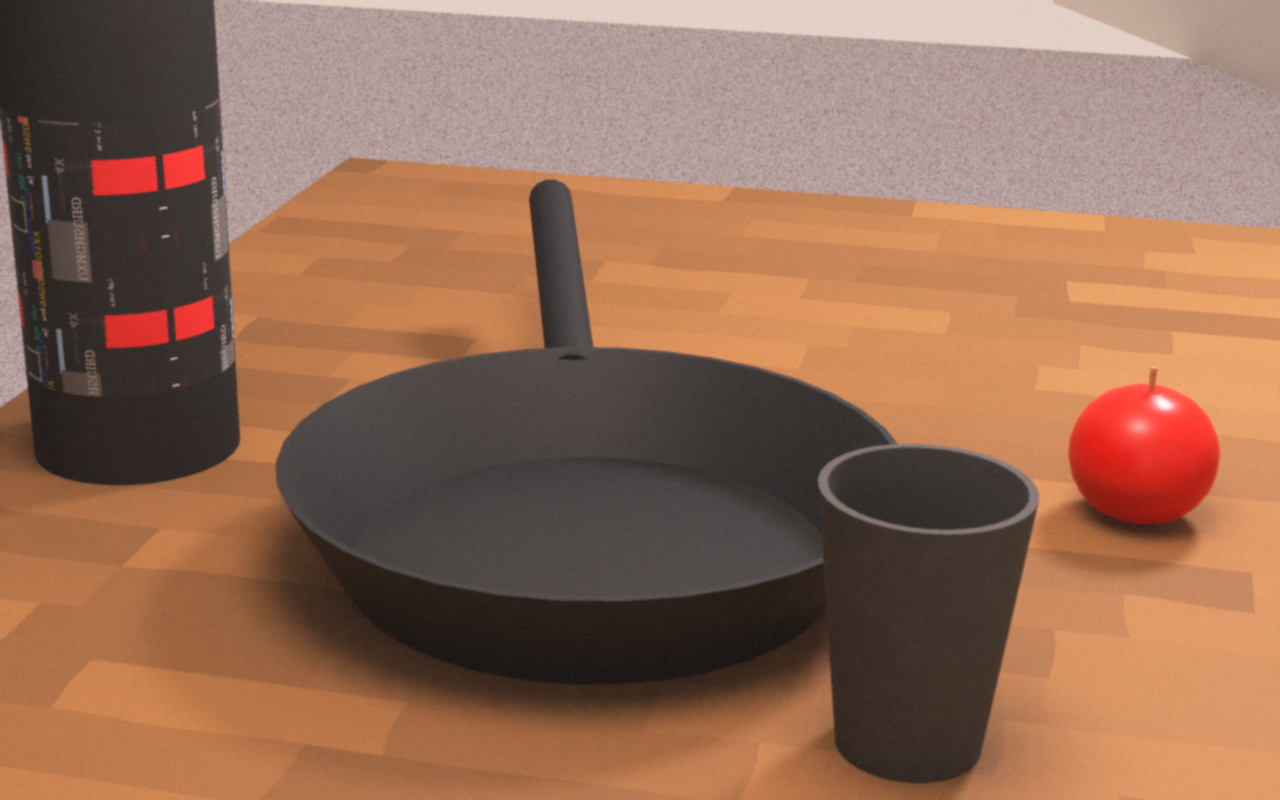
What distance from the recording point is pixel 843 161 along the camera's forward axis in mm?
3925

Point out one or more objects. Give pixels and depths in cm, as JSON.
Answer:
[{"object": "pan", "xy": [575, 497], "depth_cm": 82.3}]

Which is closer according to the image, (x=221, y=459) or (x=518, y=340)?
(x=221, y=459)

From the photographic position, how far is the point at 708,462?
85.1 cm

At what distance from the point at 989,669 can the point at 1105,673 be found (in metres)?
0.096

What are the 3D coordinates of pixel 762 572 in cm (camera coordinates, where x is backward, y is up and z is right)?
(-76.2, -6.6, 4.7)

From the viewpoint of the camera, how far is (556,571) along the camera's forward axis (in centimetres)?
76.0

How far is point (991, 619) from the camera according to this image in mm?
612

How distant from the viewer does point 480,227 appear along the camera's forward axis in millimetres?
1190

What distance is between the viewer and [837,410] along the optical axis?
2.679 feet

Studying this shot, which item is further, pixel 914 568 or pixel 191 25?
pixel 191 25

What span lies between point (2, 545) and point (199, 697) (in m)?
0.152

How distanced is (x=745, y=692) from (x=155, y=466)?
29.2 centimetres

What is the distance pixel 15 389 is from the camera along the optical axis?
2.716 metres

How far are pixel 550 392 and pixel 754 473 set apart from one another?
0.097 metres

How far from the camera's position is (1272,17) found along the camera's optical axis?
14.958 feet

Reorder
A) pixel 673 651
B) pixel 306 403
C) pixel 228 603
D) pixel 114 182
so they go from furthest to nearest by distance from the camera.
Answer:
1. pixel 306 403
2. pixel 114 182
3. pixel 228 603
4. pixel 673 651

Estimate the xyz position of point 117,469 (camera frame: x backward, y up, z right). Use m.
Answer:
(-0.832, -0.029, -0.219)
